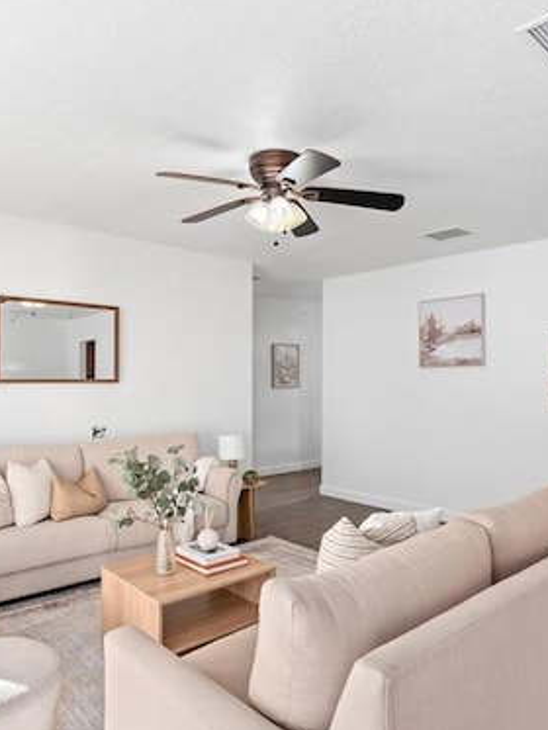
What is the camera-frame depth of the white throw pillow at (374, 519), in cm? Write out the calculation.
Opposite edges: (359, 526), (443, 518)
Real span across the line of sight ≈ 31.4 cm
Span in pixels = √((443 − 359)² + (526 − 518)²) = 84 px
Focal length ≈ 550 px
Depth = focal length × real span ÷ span in pixels = 550 × 31.4 ÷ 84 = 205.6 cm
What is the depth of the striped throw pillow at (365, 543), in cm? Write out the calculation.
Opposite edges: (316, 556), (415, 521)
Real span across the line of sight ≈ 36.8 cm
Span in pixels = √((415 − 316)² + (556 − 521)²) = 105 px
Depth = focal length × real span ÷ span in pixels = 550 × 36.8 ÷ 105 = 192.8 cm
